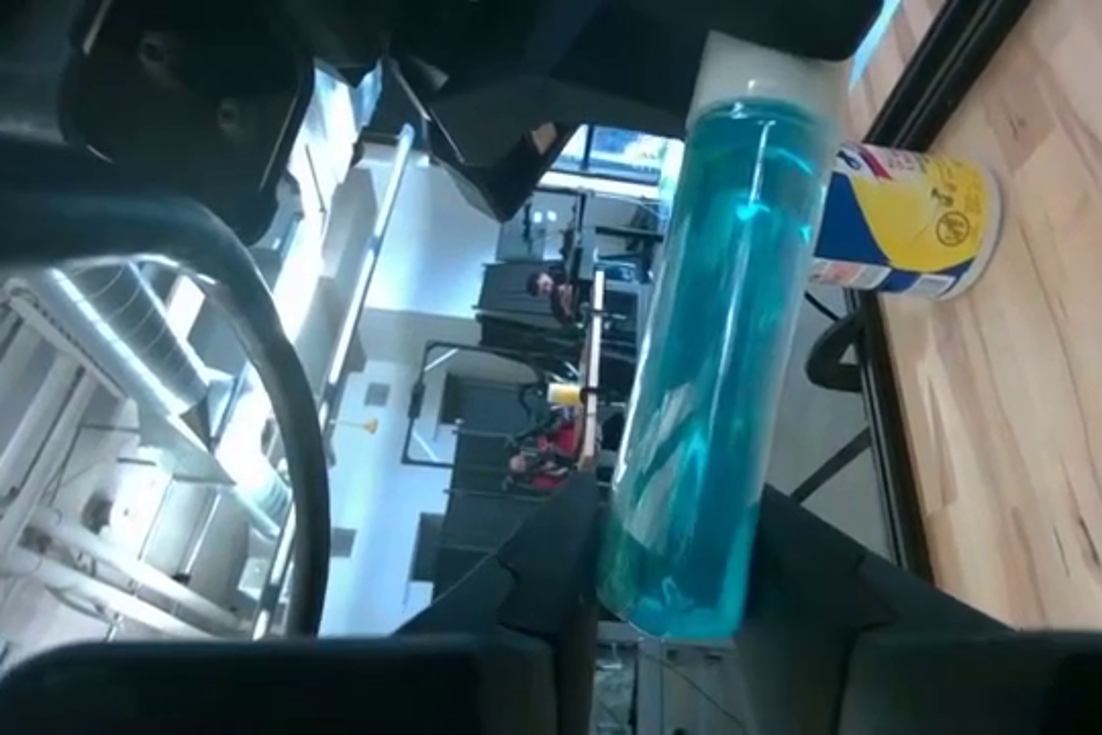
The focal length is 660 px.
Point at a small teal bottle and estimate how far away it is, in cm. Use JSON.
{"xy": [770, 94], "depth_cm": 8.2}
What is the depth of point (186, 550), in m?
3.555
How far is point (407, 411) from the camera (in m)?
4.409
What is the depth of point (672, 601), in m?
0.074
